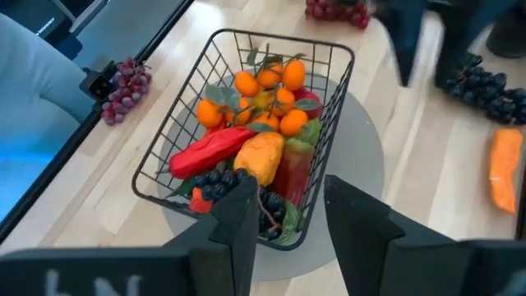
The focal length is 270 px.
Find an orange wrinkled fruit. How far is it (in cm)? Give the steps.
Pixel: (294, 119)
Edges: (283, 134), (305, 112)
Size in pixels = sqrt((305 - 283)^2 + (134 - 112)^2) = 31 px
True size: about 4.5 cm
Depth = focal length * true size / size in pixels = 270 * 4.5 / 31 = 39.2 cm
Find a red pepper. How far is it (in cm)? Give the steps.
Pixel: (218, 146)
Edges: (172, 173), (248, 128)
Size in pixels = sqrt((248 - 172)^2 + (173 - 128)^2) = 88 px
True size: about 12.3 cm
Depth = focal length * true size / size in pixels = 270 * 12.3 / 88 = 37.7 cm
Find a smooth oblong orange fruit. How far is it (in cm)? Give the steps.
Pixel: (247, 85)
Edges: (236, 74), (256, 94)
Size in pixels = sqrt((256 - 236)^2 + (94 - 74)^2) = 28 px
True size: about 4.4 cm
Depth = focal length * true size / size in pixels = 270 * 4.4 / 28 = 42.4 cm
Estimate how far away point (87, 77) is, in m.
0.523
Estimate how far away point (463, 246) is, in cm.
4.1
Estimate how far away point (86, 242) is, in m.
0.438
